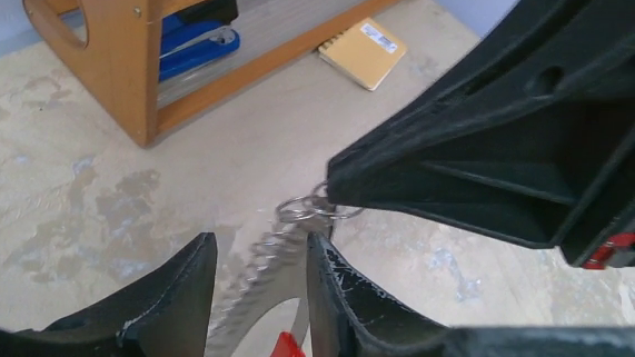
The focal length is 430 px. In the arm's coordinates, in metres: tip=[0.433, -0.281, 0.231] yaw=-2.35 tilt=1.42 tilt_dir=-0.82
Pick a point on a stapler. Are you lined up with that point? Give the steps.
Stapler: pixel (198, 37)
Where the gripper would land if lowered vertically: (201, 355)
Offset right in the picture ≈ -0.035 m
Offset up in the picture ≈ 0.284 m
Picture right, in the arm's axes = (cos(yaw), sin(yaw)) = (cos(-2.35), sin(-2.35)) = (-0.703, -0.711)
Picture up, in the arm's axes = (-sin(yaw), cos(yaw)) = (0.711, -0.703)
Move = offset right × picture right + offset up × picture up = -0.035 × (-0.703, -0.711) + 0.284 × (0.711, -0.703) = (0.227, -0.175) m
Goal = tip + move = (0.433, -0.281) + (0.227, -0.175) = (0.660, -0.456) m
Length of the move = √(0.227² + (-0.175)²) = 0.287 m
Lined up (within 0.02 m)? 0.287 ≥ 0.02, so no
